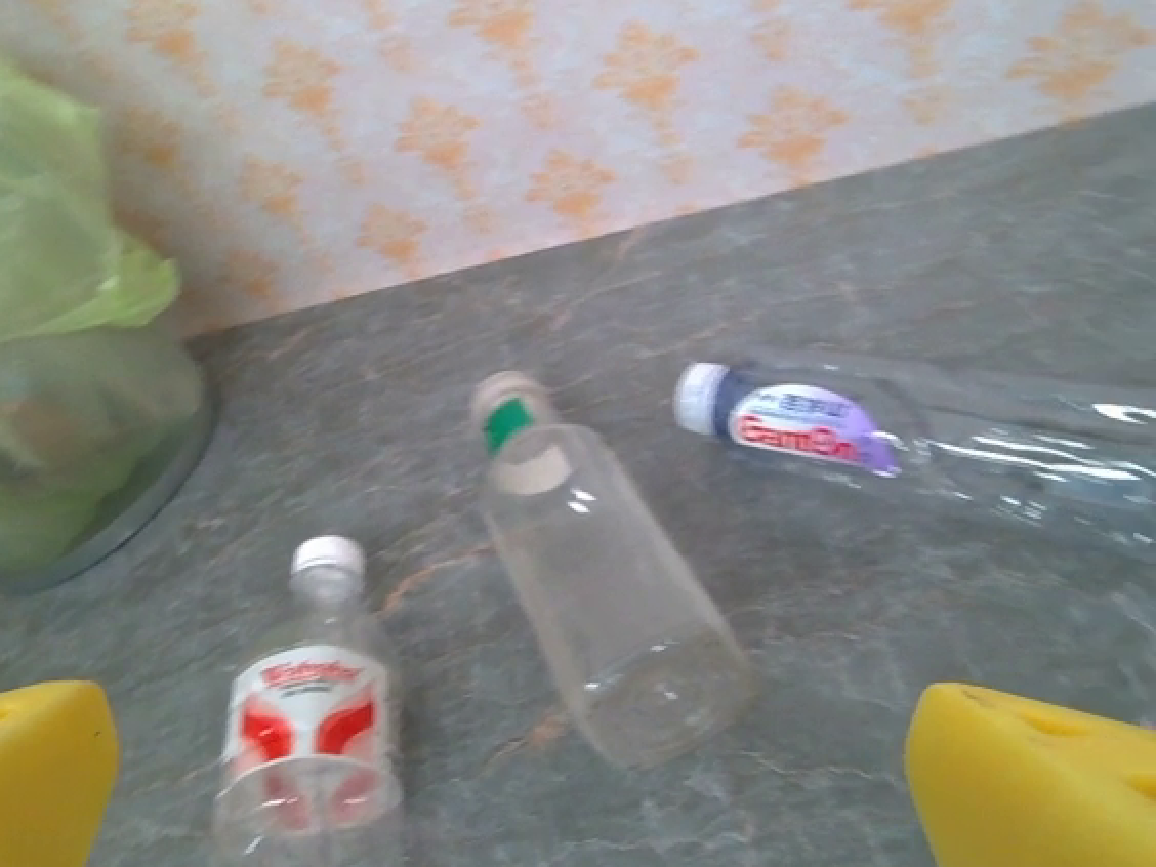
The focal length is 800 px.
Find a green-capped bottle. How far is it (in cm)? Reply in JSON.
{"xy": [609, 599], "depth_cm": 27.2}
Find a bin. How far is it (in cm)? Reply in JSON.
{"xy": [29, 468], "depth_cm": 47.2}
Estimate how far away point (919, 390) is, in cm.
29.0
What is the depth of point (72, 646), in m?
0.47
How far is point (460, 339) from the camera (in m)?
0.53
